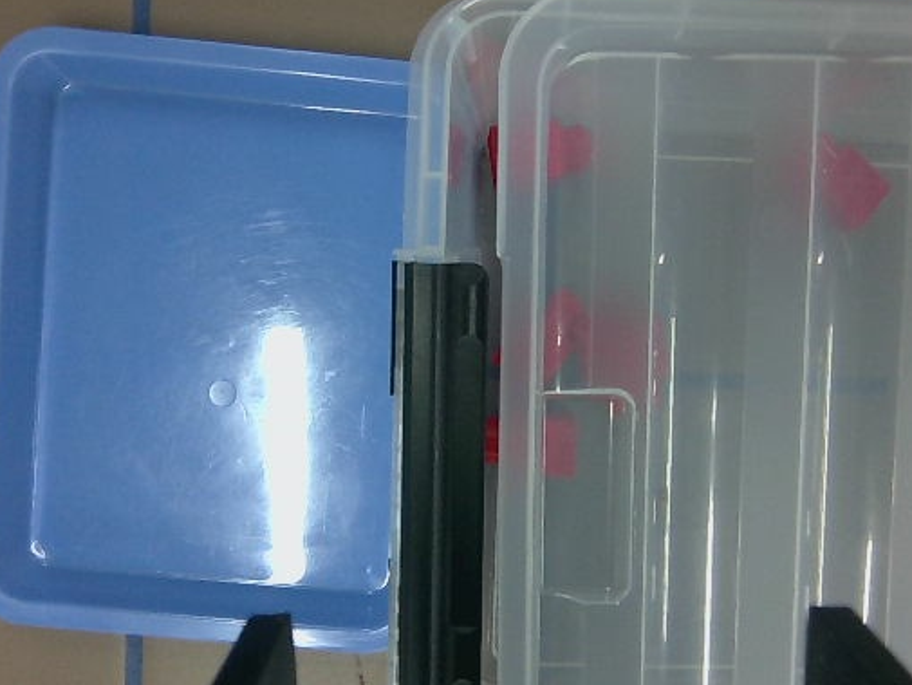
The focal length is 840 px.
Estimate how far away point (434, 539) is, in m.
0.313
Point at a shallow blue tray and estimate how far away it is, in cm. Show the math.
Location: (192, 215)
Edges: (172, 635), (201, 43)
Size in the image = √((201 − 172)² + (635 − 43)²) = 593 px
Actual size ≈ 33.2 cm
Distance from the camera = focal length × actual size ÷ size in the image = 840 × 33.2 ÷ 593 = 47.0 cm
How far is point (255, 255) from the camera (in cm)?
48.7
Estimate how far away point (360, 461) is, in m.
0.496
